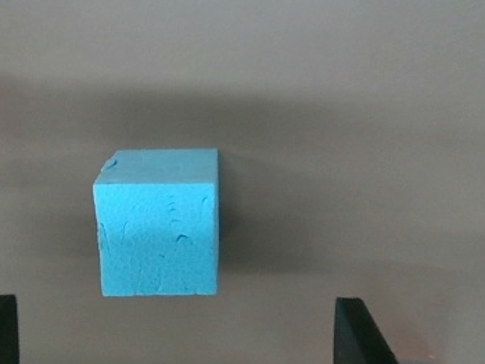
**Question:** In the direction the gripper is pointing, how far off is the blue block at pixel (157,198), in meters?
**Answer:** 0.092

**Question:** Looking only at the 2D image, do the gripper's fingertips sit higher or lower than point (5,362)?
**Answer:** higher

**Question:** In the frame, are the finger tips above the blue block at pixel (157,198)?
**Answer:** no

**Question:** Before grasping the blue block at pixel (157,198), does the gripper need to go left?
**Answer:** yes

